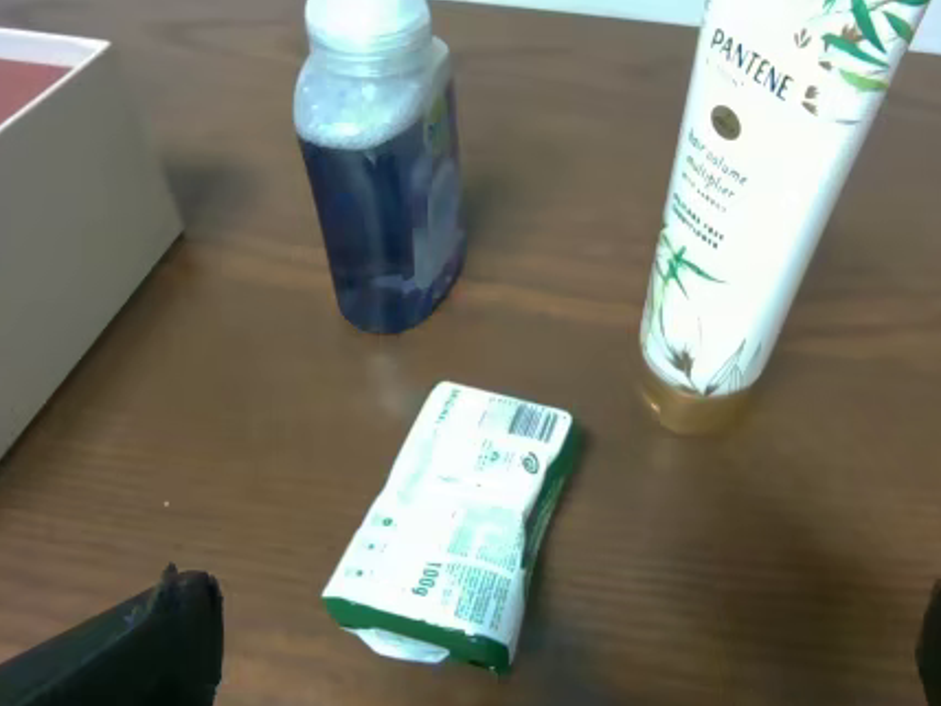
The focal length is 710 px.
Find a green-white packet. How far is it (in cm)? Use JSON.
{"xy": [428, 584], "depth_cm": 19.7}
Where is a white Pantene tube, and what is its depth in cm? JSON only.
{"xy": [803, 44], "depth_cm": 16.5}
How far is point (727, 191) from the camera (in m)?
0.20
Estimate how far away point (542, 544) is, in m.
0.24
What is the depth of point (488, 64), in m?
0.48
